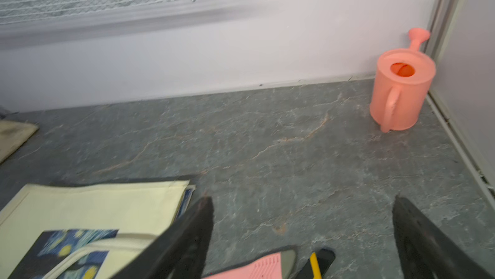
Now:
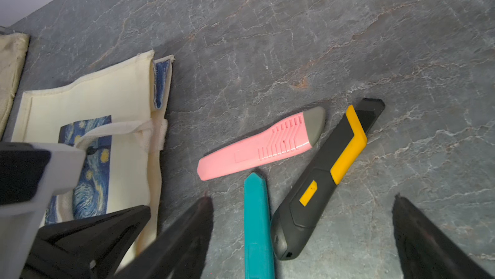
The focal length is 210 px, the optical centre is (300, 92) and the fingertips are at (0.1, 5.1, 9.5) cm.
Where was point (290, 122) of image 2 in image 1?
[269, 260]
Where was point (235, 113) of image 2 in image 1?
[224, 245]
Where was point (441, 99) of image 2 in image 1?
[368, 257]
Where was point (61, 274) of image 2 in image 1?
out of view
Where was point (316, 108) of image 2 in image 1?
[290, 251]
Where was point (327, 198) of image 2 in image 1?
out of view
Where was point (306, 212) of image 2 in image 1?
out of view
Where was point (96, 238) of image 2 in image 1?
out of view
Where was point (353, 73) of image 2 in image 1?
[317, 228]
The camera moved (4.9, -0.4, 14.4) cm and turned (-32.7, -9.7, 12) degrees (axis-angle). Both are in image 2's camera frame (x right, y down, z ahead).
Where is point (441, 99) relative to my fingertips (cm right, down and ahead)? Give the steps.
Match in image 1: (368, 257)
Lens distortion: small
Corrected for the turn = (368, 257) rotated by (32.7, 9.7, -12) degrees = (409, 100)
Shift in x = 409 - 441 = -32 px
Pixels from centre = 409 - 300 = 109 px
Depth = (focal length * move right - pixels from centre * move ahead) / shift = (210 * 4.9 - 109 * 14.4) / (-32) = (1029 - 1569.6) / (-32) = -540.6 / (-32) = 16.9 cm
Right of the camera = (x - centre x) * depth / focal length = (441 - 300) * 16.9 / 210 = 11.3 cm
Down from the camera = (y - centre y) * depth / focal length = (99 - 92) * 16.9 / 210 = 0.6 cm
From the fingertips = (right, down, depth) - fingertips = (11.3, 0.6, 16.9) - (0.1, 5.1, 9.5) = (11.2, -4.5, 7.4) cm
Between the fingers? no
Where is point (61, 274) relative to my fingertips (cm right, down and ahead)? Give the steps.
Match in image 1: out of view, so can't triangulate
Estimated depth ~ 16.1 cm
Right of the camera ~ -18.3 cm
Down from the camera ~ 13.0 cm
From the fingertips = (right, down, depth) - fingertips = (-18.3, 13.0, 16.1) - (0.1, 5.1, 9.5) = (-18.4, 7.9, 6.6) cm
Between the fingers? no
